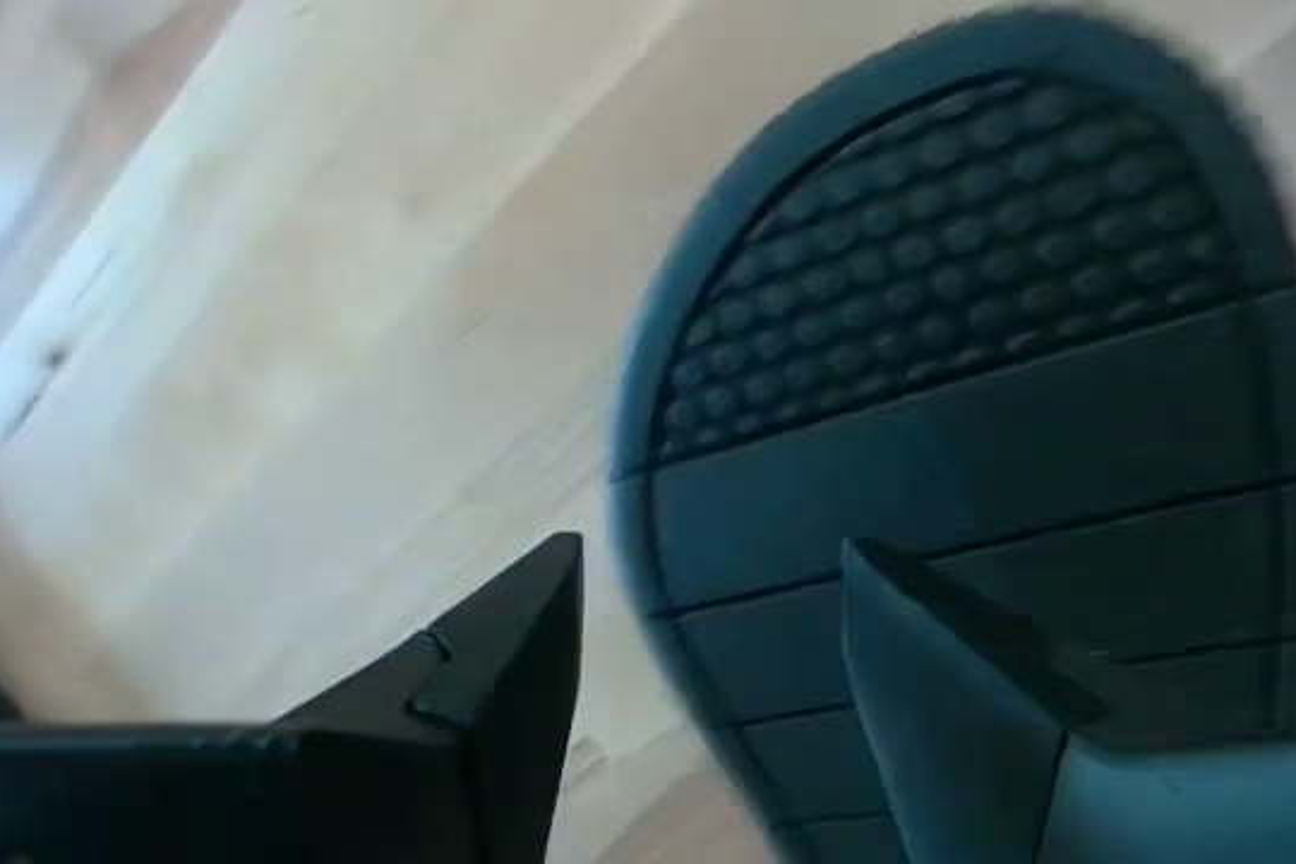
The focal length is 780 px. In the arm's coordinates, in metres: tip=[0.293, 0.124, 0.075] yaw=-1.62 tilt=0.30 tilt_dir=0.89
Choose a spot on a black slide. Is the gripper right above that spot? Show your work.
Black slide: pixel (975, 361)
Where the gripper would land: (756, 508)
Offset right in the image ≈ 0.036 m
Offset up in the image ≈ 0.028 m
Image right, in the arm's axes = (cos(yaw), sin(yaw)) = (cos(-1.62), sin(-1.62)) = (-0.049, -0.999)
Image up, in the arm's axes = (-sin(yaw), cos(yaw)) = (0.999, -0.049)
Move = offset right · image right + offset up · image up = 0.036 · (-0.049, -0.999) + 0.028 · (0.999, -0.049) = (0.026, -0.037) m
New position = tip + move = (0.293, 0.124) + (0.026, -0.037) = (0.319, 0.087) m
Length of the move = √(0.026² + (-0.037)²) = 0.045 m
Lined up (within 0.02 m)? 0.045 ≥ 0.02, so no
